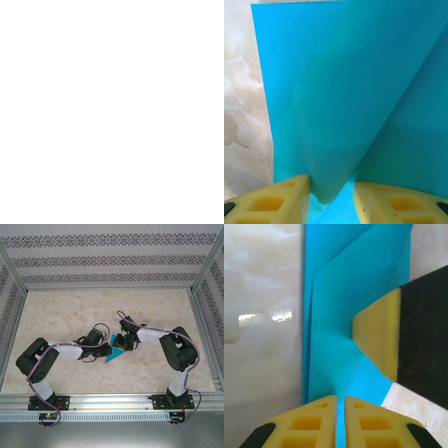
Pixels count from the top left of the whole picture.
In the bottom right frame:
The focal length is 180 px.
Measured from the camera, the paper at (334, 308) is 0.102 m away.
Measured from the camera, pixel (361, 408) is 0.074 m away.
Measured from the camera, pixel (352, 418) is 0.067 m away.
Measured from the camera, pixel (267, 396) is 0.086 m away.
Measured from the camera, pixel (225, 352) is 0.075 m away.
